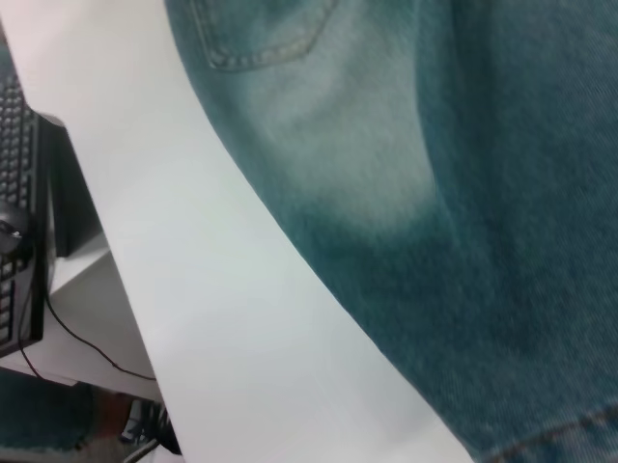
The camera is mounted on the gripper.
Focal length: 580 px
What's the camera's distance to the black keyboard at (14, 194)? Answer in centimeters. Just the number.
=> 76.5
I need the actual distance from the black keyboard at (14, 194) to the spot at (105, 139), not the on-screen one. Answer in centimeters. Just the number.
=> 43.6
Find the distance between the spot at (105, 139) and the camera. Answer in centimeters. Just the number.
=> 40.4
What's the camera's distance to the spot at (96, 260)? Answer in centimeters. Just the number.
=> 78.5
Judge whether the spot at (120, 316) lies more than 200 cm away from the camera.
=> no
In terms of depth, which comes first from the camera: the spot at (314, 347) or the spot at (178, 248)?
=> spot at (314, 347)
So how far is the spot at (96, 260) from the spot at (314, 347)? Answer in centimeters. Just the number.
=> 58.5
How far away from the viewer does the spot at (191, 212) sit? Answer in centimeters. Just the number.
=> 34.6
